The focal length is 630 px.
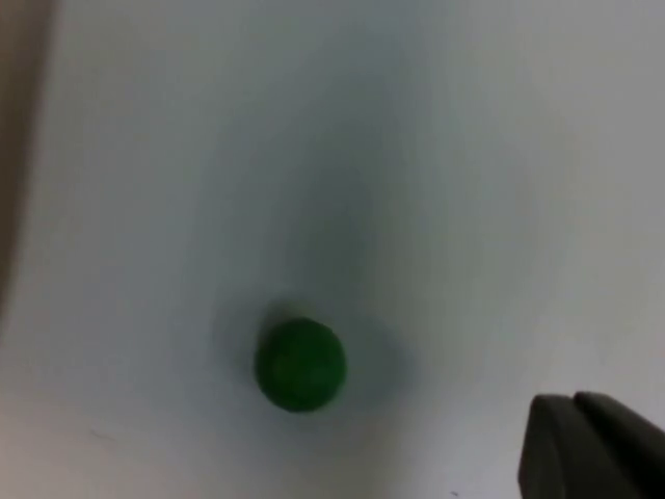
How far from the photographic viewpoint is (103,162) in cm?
33.8

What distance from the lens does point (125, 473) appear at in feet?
1.05

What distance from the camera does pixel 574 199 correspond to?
0.32 meters

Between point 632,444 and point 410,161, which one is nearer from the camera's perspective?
point 632,444

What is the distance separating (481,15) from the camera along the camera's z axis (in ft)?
1.09

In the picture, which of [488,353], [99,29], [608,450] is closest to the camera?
[608,450]

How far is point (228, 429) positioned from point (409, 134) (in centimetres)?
17.7

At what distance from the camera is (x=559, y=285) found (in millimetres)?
316

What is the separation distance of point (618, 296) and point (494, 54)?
0.14m

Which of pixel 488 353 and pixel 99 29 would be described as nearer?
pixel 488 353

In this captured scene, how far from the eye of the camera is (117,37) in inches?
13.58

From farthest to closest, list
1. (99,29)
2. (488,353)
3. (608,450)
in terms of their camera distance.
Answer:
(99,29) > (488,353) > (608,450)

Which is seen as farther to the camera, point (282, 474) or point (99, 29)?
point (99, 29)

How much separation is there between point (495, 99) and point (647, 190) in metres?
0.09

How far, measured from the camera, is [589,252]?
0.32m

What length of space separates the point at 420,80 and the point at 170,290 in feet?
0.56

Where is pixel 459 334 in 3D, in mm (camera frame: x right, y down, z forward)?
(64, 33, 316)

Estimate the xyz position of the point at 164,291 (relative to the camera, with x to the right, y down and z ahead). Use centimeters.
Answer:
(-8.6, 1.2, 32.8)

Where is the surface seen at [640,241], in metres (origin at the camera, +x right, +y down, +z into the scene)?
(0.153, -0.013, 0.315)

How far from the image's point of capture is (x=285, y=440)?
12.45 inches

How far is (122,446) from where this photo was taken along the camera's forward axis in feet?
1.05

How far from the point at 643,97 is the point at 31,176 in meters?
0.32

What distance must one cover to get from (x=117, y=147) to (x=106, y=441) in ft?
0.50
